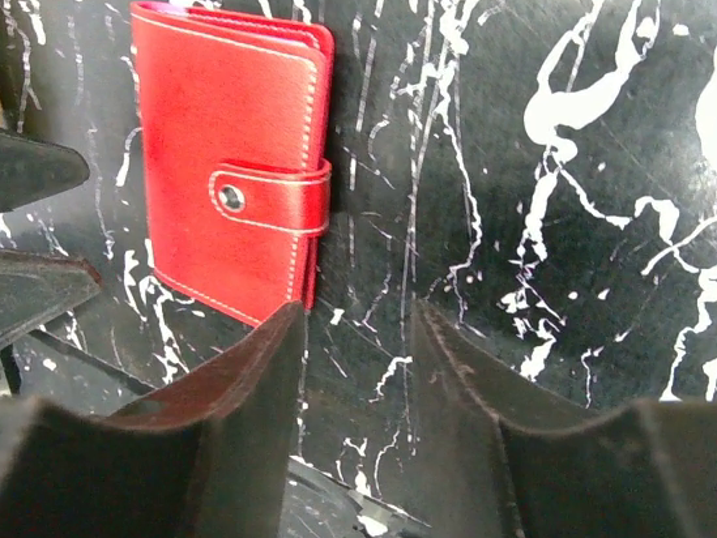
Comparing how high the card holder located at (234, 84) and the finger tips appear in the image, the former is higher.
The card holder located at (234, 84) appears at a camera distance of 156 mm.
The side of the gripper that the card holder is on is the left.
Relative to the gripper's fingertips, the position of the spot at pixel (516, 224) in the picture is higher.
